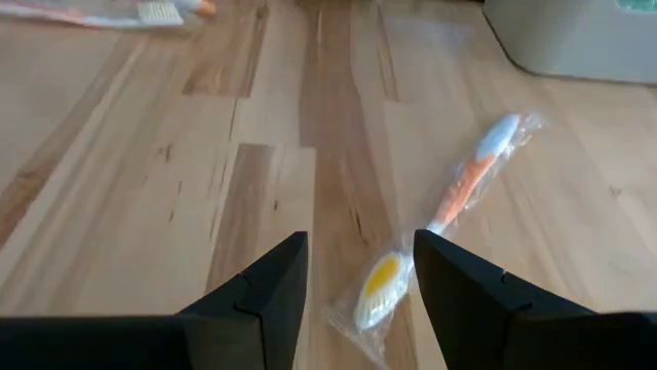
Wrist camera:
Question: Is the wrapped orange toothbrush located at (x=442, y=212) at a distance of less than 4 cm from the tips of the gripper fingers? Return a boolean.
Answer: False

